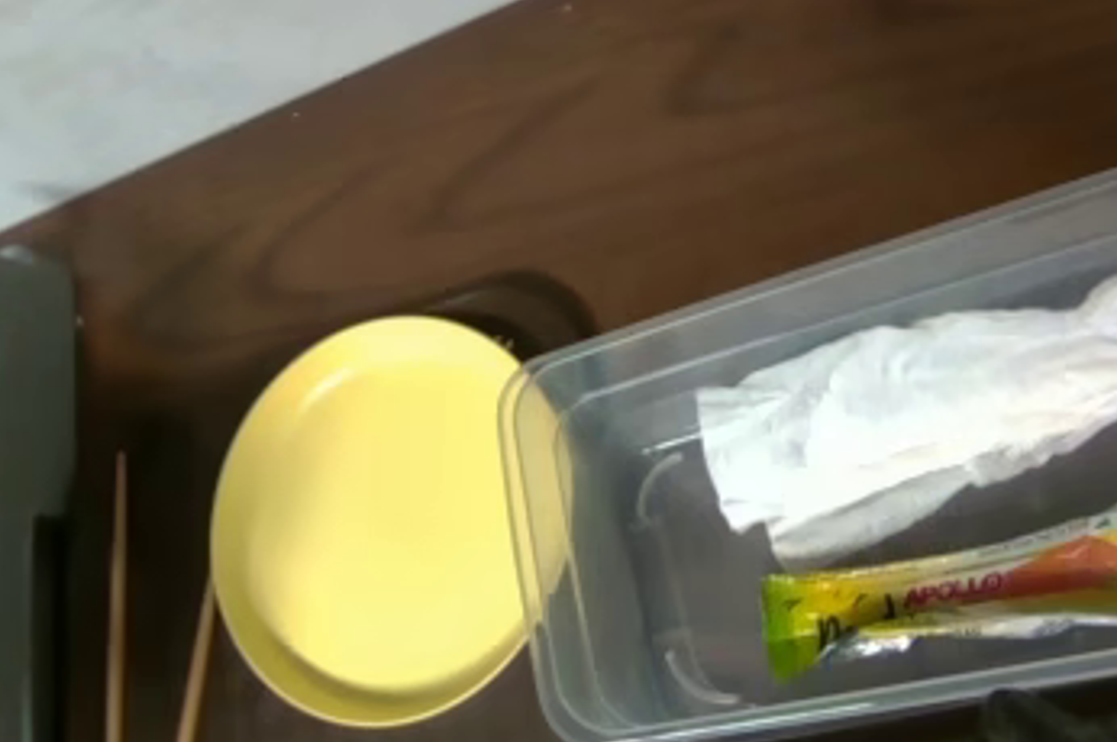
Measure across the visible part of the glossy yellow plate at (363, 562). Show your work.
True size ≈ 18.7 cm
Edges: (359, 328), (373, 725)
Size in pixels = √((373 − 359)² + (725 − 328)²) = 397 px
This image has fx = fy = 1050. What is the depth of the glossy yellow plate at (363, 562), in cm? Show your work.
Depth = focal length × true size ÷ size in pixels = 1050 × 18.7 ÷ 397 = 49.5 cm
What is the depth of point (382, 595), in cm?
48.3
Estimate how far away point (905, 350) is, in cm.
36.0
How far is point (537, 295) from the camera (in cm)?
49.0
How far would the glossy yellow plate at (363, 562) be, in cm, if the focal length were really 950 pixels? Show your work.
Depth = focal length × true size ÷ size in pixels = 950 × 18.7 ÷ 397 = 44.7 cm
